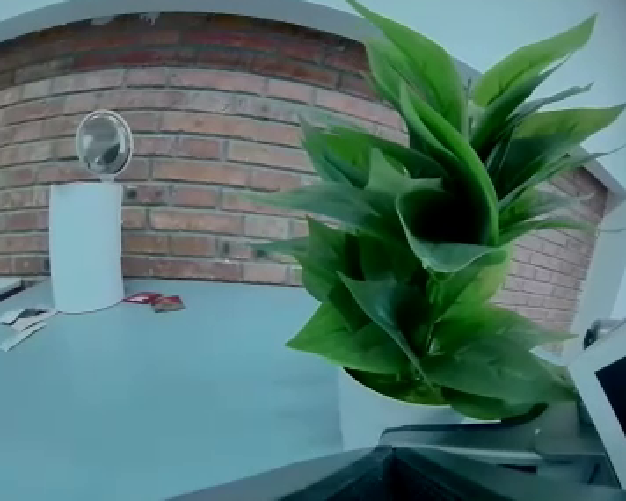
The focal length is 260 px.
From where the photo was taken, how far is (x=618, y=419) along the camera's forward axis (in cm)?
3.4

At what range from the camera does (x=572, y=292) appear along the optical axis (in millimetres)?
867

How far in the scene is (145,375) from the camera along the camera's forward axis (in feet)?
0.85

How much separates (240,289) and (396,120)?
586 mm

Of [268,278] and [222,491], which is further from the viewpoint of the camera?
[268,278]

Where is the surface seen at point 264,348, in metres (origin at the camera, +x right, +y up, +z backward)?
(-0.069, -0.128, -0.346)

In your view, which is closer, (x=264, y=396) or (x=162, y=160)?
(x=264, y=396)

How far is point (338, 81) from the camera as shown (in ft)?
2.17

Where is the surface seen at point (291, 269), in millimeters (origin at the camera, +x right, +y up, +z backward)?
(-57, -48, -702)

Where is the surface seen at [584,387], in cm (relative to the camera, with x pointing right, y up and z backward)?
(8.3, -3.8, -4.7)

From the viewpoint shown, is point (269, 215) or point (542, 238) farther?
point (542, 238)

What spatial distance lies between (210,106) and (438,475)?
2.507ft

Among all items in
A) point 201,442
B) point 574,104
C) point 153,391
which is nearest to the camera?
point 201,442

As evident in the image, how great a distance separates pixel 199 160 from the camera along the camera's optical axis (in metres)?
0.64

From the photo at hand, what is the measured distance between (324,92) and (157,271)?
0.59 metres

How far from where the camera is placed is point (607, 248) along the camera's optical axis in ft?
2.61

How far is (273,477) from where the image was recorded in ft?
0.22

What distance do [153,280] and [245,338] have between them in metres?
0.38

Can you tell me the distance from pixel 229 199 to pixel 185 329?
1.185 ft

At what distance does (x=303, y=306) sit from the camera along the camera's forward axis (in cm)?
53.9

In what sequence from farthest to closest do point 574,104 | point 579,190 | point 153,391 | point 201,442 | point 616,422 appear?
1. point 579,190
2. point 574,104
3. point 153,391
4. point 201,442
5. point 616,422

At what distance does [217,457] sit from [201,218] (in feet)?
1.89

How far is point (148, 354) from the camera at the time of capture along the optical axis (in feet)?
1.00
